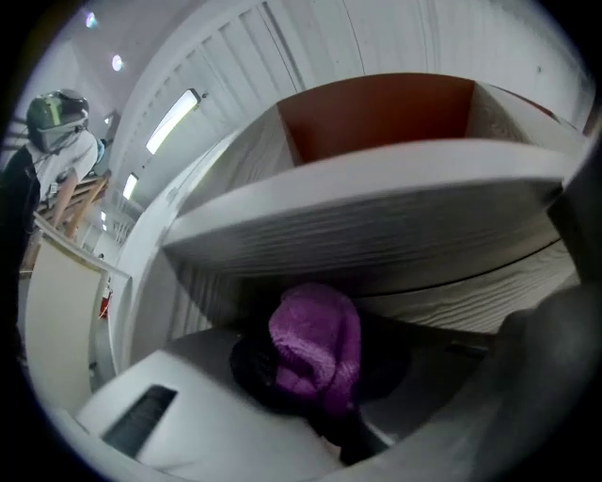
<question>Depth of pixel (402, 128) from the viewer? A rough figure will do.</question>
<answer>Approximately 15 cm.</answer>
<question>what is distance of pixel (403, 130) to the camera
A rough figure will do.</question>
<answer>Approximately 15 cm.</answer>
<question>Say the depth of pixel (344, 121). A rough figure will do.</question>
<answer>Approximately 16 cm.</answer>
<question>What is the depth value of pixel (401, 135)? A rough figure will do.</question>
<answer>Approximately 16 cm.</answer>
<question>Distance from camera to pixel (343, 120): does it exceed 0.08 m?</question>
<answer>Yes.</answer>
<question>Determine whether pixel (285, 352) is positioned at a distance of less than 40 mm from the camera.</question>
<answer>No.</answer>
